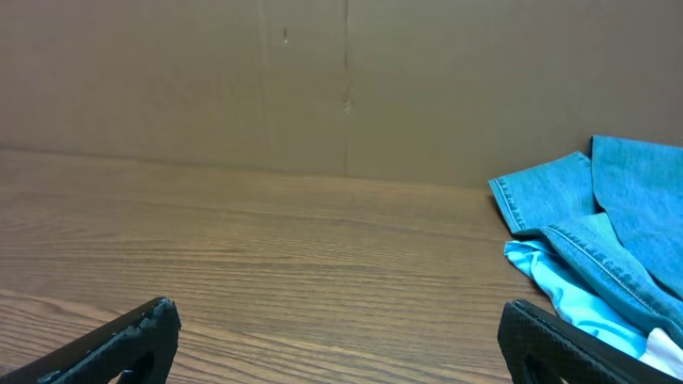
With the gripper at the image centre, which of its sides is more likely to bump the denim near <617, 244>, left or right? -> Right.
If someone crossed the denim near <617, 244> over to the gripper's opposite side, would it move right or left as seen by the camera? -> Left.
